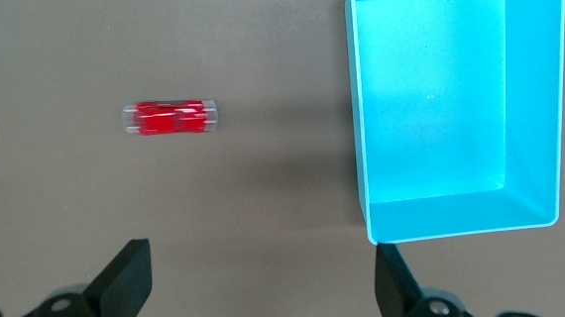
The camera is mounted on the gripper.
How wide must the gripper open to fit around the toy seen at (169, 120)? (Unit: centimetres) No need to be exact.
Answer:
5
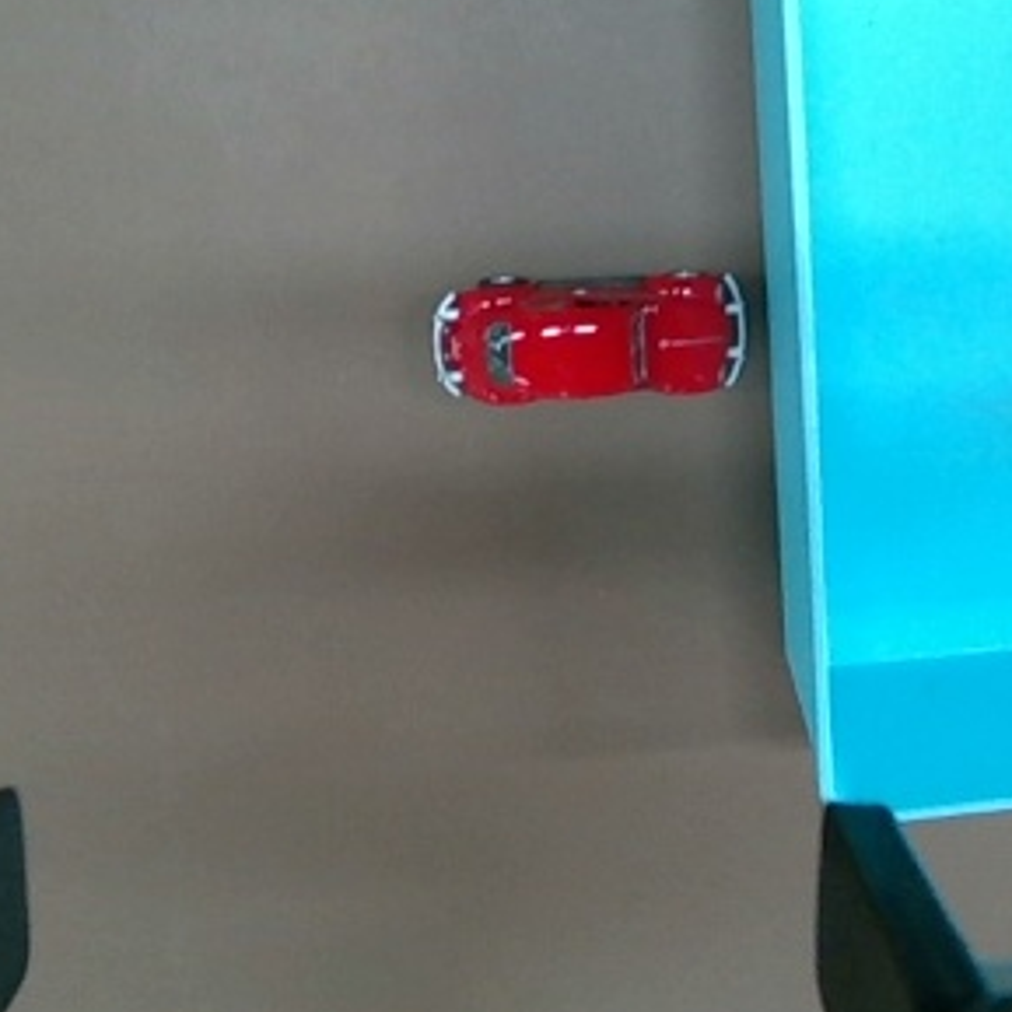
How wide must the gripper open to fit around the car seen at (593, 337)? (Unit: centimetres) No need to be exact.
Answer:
4
